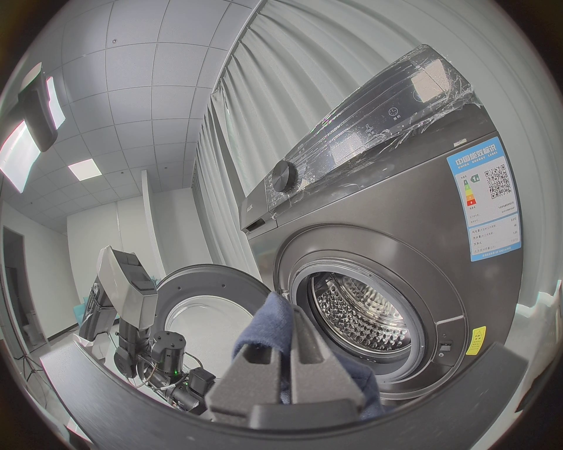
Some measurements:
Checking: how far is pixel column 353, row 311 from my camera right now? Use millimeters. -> 490
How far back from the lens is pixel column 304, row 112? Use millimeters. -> 782
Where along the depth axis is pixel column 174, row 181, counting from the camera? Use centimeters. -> 336
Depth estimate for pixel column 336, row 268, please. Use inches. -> 9
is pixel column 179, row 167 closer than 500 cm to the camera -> yes
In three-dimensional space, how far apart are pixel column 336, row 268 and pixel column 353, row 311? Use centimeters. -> 40
